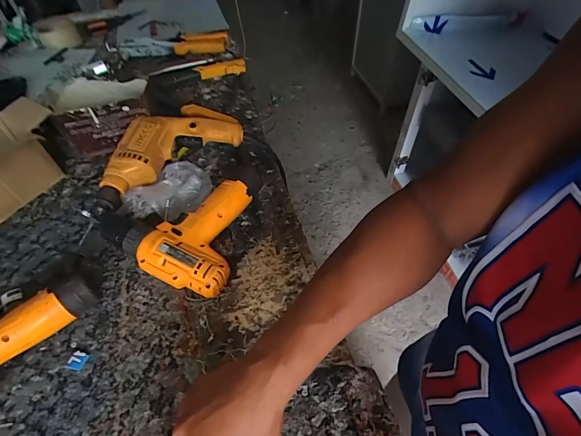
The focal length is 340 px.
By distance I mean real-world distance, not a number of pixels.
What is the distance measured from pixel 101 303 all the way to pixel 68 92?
40.0cm

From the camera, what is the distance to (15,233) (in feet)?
1.669

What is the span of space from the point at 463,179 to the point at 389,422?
10.18 inches

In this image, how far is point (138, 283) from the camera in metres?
0.452

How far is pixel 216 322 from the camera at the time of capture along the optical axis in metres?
0.427

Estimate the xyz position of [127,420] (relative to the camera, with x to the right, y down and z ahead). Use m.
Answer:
(-0.172, 0.213, 0.354)

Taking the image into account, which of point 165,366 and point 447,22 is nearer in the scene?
point 165,366

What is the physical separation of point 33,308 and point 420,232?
1.408 feet

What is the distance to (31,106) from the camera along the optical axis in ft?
1.756

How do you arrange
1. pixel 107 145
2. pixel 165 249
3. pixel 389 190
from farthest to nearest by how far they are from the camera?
1. pixel 389 190
2. pixel 107 145
3. pixel 165 249

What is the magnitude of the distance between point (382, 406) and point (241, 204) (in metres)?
0.308

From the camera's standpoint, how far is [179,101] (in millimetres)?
693

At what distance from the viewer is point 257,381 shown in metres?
0.278

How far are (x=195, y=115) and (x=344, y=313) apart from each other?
493mm

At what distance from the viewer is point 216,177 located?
0.572 meters

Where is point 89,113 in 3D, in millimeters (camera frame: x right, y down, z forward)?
(-323, -169, 542)

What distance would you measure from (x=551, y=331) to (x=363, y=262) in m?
0.144

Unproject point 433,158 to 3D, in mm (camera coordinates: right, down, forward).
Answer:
(684, -284, 1609)

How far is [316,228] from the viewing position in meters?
1.596

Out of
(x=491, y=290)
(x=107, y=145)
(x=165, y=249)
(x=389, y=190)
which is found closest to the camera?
(x=491, y=290)

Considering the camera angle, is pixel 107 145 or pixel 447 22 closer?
pixel 107 145

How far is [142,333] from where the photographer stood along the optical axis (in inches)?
16.15

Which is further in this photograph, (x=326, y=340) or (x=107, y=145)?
(x=107, y=145)
